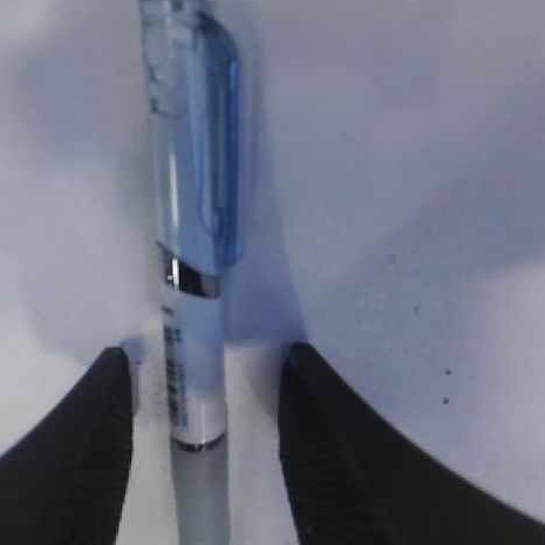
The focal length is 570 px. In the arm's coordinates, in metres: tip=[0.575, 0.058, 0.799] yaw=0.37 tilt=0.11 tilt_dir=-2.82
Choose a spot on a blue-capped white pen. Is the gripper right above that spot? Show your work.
Blue-capped white pen: pixel (195, 217)
Going straight down, the gripper lands at: (201, 361)
Error right in the image ≈ -0.001 m
Error up in the image ≈ 0.036 m
Image right, in the arm's axes = (cos(yaw), sin(yaw)) = (cos(0.37), sin(0.37)) = (0.932, 0.362)
Image up, in the arm's axes = (-sin(yaw), cos(yaw)) = (-0.362, 0.932)
Move = error right * image right + error up * image up = -0.001 * (0.932, 0.362) + 0.036 * (-0.362, 0.932) = (-0.014, 0.033) m
New position = tip + move = (0.575, 0.058) + (-0.014, 0.033) = (0.561, 0.091) m
Length of the move = sqrt((-0.014)^2 + 0.033^2) = 0.036 m
Lined up (within 0.02 m)? 0.036 >= 0.02, so no
